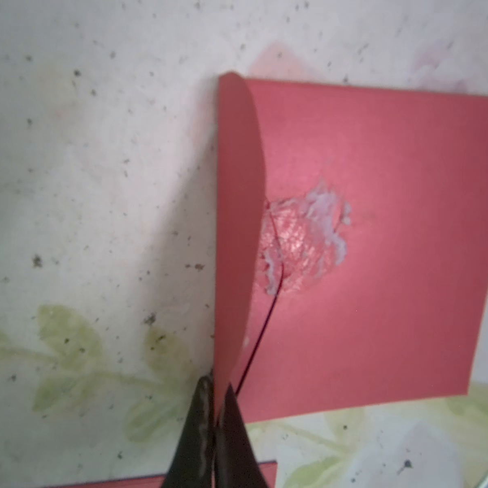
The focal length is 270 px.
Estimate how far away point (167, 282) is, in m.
0.088
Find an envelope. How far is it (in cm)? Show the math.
Position in the image: (364, 180)
Edge pixels: (345, 407), (374, 88)
Span in pixels = sqrt((374 - 345)^2 + (407 - 88)^2) = 320 px
True span: about 11.0 cm
Distance from the camera = focal length * true span / span in pixels = 270 * 11.0 / 320 = 9.3 cm
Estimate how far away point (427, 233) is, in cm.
10.0
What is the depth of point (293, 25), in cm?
8.1
